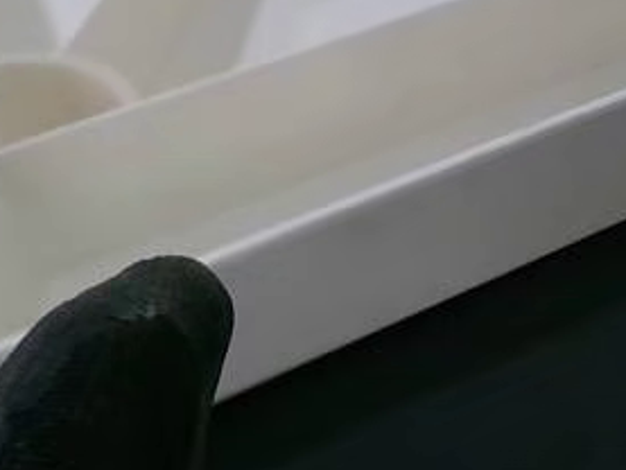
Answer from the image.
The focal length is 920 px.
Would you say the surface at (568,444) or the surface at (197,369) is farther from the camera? surface at (568,444)
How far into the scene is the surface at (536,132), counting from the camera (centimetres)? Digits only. 13.4
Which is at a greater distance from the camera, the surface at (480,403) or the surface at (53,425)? surface at (480,403)
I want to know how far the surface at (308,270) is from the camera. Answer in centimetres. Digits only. 13.3
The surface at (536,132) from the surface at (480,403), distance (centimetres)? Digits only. 4.7
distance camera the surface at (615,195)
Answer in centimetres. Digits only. 14.8
